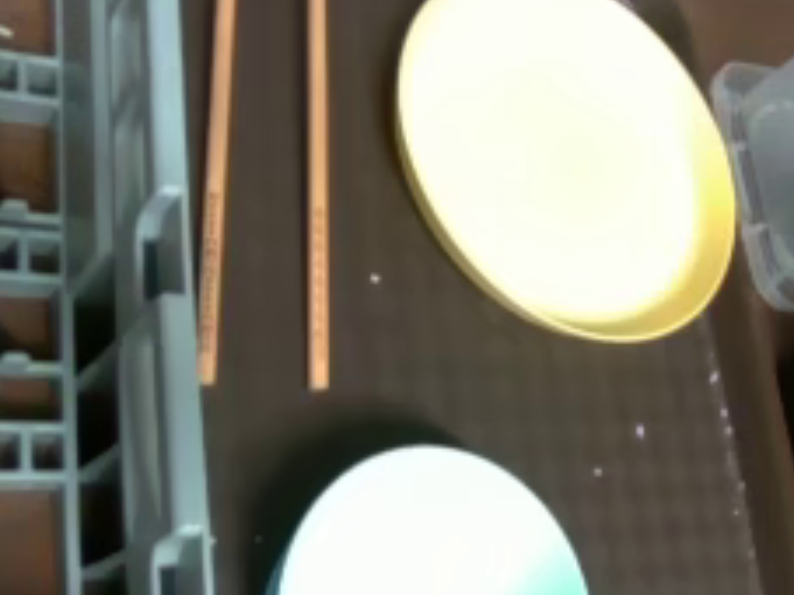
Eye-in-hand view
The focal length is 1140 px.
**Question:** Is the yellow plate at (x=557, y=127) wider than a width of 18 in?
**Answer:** nope

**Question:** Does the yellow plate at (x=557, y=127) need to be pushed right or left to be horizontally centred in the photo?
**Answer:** left

